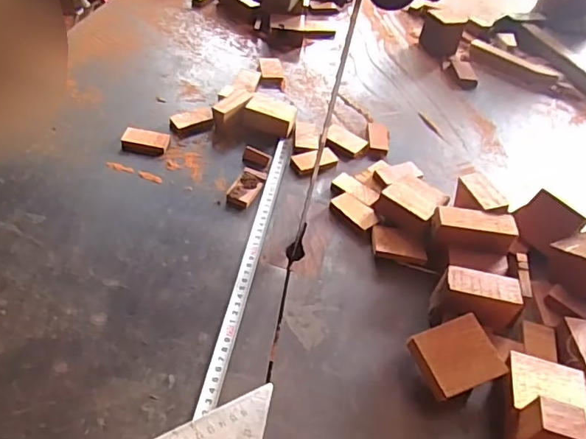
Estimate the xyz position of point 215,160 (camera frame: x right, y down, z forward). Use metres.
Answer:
(-0.095, -0.071, 0.627)

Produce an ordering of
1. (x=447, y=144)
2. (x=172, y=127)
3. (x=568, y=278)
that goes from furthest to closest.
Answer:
(x=447, y=144) → (x=172, y=127) → (x=568, y=278)

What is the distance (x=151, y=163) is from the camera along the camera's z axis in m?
0.61

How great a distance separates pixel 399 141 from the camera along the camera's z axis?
729mm

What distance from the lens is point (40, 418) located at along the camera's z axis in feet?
1.26

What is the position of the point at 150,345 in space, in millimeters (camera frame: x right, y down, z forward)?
(-126, 111, 443)

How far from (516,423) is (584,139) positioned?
0.51m

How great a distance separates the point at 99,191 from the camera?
1.845 feet

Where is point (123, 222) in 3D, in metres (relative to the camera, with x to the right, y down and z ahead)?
(-0.180, 0.003, 0.535)

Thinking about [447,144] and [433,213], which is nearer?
[433,213]

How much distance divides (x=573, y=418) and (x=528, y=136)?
1.561 ft

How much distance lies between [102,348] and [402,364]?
26.6 cm

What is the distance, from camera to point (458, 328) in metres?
0.46

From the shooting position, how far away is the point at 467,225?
21.11 inches

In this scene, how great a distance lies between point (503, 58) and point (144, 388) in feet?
2.64

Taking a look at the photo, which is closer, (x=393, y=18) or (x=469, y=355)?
(x=469, y=355)

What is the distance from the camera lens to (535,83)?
0.89 m

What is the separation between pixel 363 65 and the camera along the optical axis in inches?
33.72

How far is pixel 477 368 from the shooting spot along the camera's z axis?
0.44 metres

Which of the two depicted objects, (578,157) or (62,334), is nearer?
(62,334)

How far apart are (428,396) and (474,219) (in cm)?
18.7

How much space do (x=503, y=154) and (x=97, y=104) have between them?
1.792 feet

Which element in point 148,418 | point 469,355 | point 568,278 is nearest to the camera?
point 148,418
